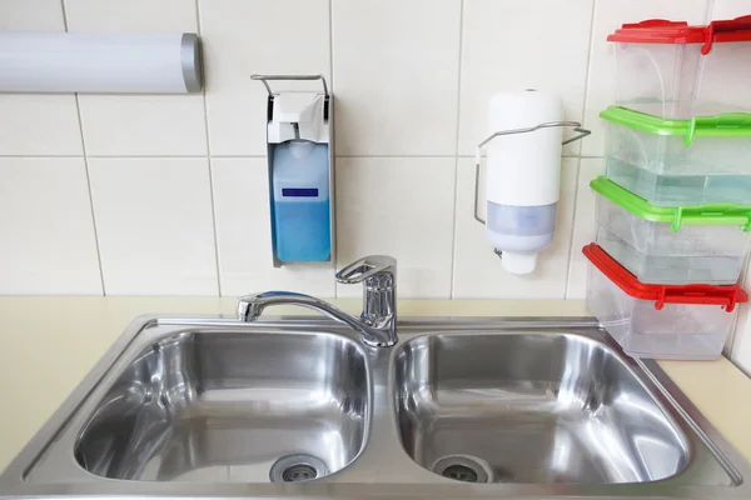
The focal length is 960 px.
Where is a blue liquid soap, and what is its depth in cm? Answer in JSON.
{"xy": [302, 201], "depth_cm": 143.3}
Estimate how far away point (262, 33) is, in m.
1.442
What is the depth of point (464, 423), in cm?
143.9
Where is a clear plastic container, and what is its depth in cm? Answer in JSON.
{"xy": [660, 311], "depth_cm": 137.2}
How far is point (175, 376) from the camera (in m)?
1.464
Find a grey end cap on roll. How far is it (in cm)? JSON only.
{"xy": [192, 61], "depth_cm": 141.8}
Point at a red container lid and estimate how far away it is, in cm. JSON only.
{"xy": [664, 290], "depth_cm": 132.8}
